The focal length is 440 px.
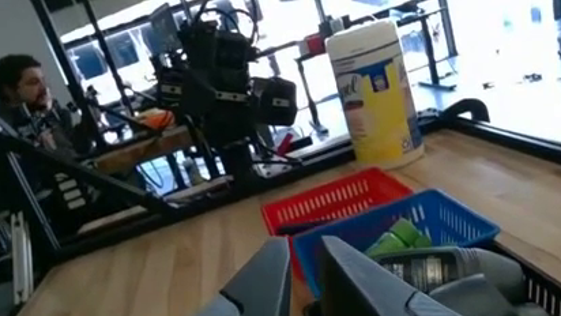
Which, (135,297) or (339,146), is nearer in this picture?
(135,297)

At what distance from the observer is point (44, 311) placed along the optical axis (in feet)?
1.899

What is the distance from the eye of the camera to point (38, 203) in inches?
29.09

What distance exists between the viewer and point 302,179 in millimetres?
772

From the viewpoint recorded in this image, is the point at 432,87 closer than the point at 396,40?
No

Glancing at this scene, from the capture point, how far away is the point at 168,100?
58.5 cm

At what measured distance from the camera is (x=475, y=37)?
4520mm

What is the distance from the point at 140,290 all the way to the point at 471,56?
4668 mm

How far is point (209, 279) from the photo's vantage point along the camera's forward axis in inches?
20.73

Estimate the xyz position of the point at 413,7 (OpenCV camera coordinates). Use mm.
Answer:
(1338, -1517, 4627)

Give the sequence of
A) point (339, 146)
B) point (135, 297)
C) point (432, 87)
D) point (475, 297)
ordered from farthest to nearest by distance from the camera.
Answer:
point (432, 87) > point (339, 146) > point (135, 297) > point (475, 297)

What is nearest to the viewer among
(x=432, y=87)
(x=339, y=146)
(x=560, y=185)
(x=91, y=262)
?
(x=560, y=185)

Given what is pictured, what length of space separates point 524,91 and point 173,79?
3.726 metres

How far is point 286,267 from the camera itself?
0.086 m

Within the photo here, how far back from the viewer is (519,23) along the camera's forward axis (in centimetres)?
443.2

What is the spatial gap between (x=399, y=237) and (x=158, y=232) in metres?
0.474

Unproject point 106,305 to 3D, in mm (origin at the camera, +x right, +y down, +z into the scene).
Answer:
(-219, 185, 540)

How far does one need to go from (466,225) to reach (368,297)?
34.6 cm

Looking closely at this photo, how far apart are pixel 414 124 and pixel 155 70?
38.5cm

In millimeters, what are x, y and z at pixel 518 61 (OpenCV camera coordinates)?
(2194, -883, 4209)

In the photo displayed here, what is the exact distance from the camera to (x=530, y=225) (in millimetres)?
431

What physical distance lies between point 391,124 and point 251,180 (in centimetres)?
25.7

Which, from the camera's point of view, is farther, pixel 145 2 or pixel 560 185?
pixel 145 2
